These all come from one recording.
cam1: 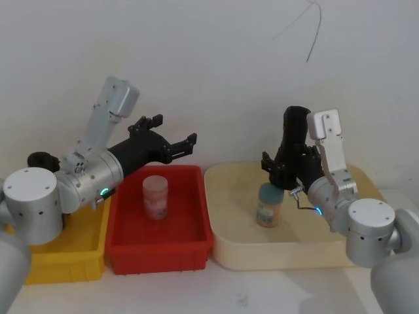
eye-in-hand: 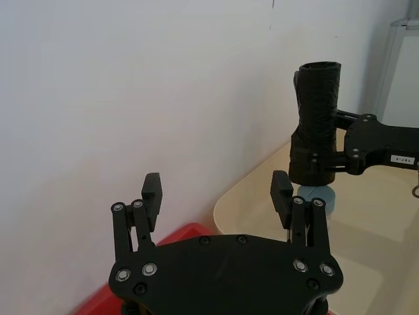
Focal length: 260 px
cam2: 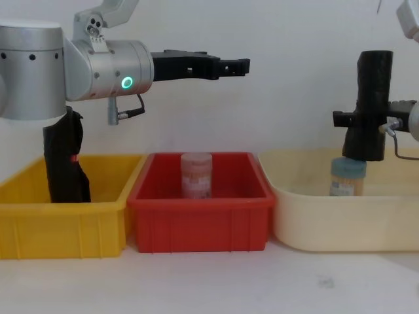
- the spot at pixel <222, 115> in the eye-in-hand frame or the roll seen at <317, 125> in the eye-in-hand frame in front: The roll seen at <317, 125> in the eye-in-hand frame
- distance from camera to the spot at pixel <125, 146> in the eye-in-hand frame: 25.5 cm
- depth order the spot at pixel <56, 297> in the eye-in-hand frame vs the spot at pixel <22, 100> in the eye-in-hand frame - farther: The spot at pixel <56, 297> in the eye-in-hand frame
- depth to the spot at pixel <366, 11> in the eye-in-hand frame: 50.4 cm
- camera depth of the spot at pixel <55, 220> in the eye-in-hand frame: 22.3 cm
